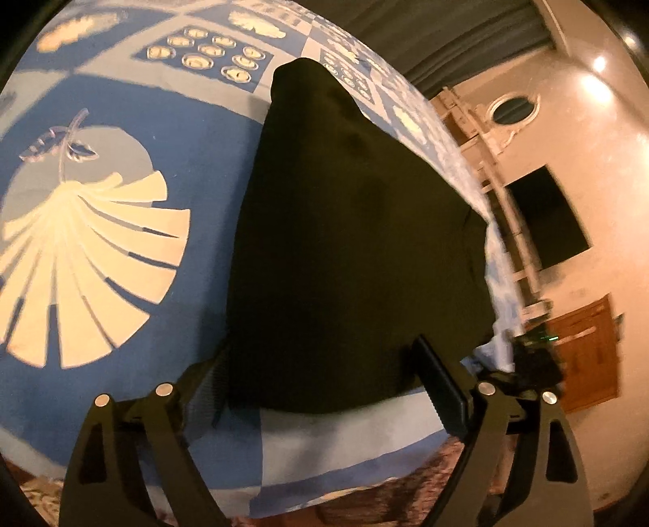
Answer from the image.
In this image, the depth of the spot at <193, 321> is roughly 0.099 m.
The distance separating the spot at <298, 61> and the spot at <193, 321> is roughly 0.207 m.
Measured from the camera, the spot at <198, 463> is 0.074 m away.
